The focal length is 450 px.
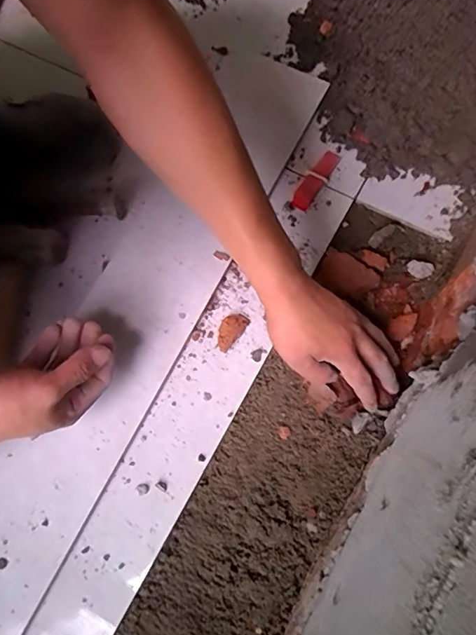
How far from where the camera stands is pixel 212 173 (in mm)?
375

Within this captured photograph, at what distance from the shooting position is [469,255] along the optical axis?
0.484 metres

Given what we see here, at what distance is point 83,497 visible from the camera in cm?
46.1

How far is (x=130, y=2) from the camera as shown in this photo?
1.000 ft

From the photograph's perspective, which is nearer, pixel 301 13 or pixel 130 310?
pixel 130 310

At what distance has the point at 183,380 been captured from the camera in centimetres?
49.9

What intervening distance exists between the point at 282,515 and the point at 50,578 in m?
0.240

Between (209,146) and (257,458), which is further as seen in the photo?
(257,458)

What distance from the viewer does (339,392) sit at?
0.472m

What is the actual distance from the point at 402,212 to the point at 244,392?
29.0 cm

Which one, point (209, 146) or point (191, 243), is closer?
point (209, 146)

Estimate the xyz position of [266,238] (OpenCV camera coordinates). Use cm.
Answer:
(2.5, -6.9, 40.3)

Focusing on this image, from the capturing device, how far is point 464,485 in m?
0.191

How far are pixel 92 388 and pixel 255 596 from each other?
0.260 metres

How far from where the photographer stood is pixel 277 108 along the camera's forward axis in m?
0.607

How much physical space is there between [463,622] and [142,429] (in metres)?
0.389

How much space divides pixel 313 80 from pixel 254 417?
1.432 feet

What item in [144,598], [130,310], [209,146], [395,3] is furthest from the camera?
[395,3]

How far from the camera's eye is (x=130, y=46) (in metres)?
0.320

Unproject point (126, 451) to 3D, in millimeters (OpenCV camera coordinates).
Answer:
(-118, 143, 478)

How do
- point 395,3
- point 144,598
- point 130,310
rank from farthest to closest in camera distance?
point 395,3
point 130,310
point 144,598

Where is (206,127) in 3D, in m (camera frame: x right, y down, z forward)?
(-0.023, -0.144, 0.360)

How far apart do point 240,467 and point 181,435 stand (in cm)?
7.3
